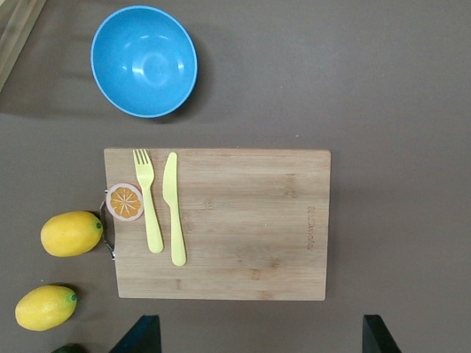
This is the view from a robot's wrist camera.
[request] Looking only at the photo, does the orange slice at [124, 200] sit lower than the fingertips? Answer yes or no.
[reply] No.
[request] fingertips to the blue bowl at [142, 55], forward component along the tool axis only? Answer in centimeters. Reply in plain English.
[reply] Measured along the approach axis, the fingertips are short of the blue bowl at [142, 55] by 32.1 centimeters.
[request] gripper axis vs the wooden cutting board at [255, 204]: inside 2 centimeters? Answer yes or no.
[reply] no
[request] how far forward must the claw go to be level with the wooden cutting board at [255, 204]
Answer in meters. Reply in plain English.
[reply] In the gripper's forward direction, the gap from the tips to the wooden cutting board at [255, 204] measures 0.349 meters.
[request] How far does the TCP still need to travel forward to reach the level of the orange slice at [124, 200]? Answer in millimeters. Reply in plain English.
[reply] Depth-wise, along the approach, the orange slice at [124, 200] lies in front of the fingers by 345 millimeters.
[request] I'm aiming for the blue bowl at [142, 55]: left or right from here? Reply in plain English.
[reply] The side of the gripper that the blue bowl at [142, 55] is on is the left.
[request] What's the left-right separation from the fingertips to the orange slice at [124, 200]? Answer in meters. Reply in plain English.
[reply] To line the gripper up with the orange slice at [124, 200], it needs to move 0.226 meters to the left.
